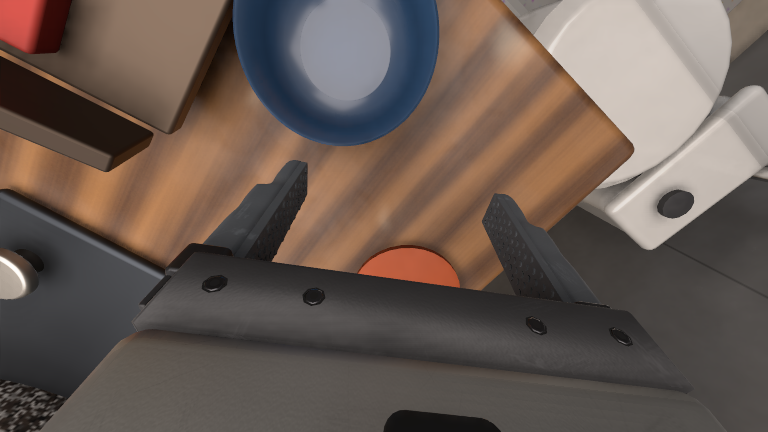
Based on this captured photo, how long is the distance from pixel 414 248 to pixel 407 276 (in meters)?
0.031

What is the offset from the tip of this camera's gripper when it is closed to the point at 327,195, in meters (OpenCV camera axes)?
(-0.059, -0.006, 0.094)

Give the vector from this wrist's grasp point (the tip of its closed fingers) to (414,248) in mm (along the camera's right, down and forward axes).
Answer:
(20, 43, 107)

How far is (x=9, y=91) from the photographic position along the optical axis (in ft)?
0.427

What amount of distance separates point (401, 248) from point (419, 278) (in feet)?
0.124

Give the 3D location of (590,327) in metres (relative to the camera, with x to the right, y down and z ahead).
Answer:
(0.049, 0.026, 0.065)

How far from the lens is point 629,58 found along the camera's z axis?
0.553m

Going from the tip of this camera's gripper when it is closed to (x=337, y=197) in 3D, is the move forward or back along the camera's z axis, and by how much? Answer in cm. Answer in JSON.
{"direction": "forward", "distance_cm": 9.5}

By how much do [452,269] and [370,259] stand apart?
0.265 feet

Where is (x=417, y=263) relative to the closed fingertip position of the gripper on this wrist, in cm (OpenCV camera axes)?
(2.4, 5.8, 11.1)

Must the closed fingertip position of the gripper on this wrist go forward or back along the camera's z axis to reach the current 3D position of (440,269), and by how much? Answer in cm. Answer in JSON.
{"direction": "forward", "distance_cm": 11.4}

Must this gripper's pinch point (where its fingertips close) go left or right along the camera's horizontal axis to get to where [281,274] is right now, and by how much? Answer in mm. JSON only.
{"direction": "left", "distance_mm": 32}

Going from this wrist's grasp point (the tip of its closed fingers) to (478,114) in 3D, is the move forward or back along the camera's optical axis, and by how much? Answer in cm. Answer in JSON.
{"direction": "forward", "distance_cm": 6.7}

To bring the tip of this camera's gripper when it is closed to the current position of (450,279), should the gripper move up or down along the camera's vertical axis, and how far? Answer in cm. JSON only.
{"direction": "down", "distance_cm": 7.5}

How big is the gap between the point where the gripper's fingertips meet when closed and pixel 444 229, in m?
0.121

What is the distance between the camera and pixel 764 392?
0.552 meters

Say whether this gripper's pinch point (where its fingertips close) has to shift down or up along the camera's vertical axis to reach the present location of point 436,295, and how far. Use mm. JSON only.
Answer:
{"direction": "down", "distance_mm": 31}

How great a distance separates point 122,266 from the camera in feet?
0.859

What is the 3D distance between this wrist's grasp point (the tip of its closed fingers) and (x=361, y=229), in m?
0.115

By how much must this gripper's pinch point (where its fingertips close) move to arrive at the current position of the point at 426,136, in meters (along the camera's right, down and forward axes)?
(0.026, -0.053, 0.074)
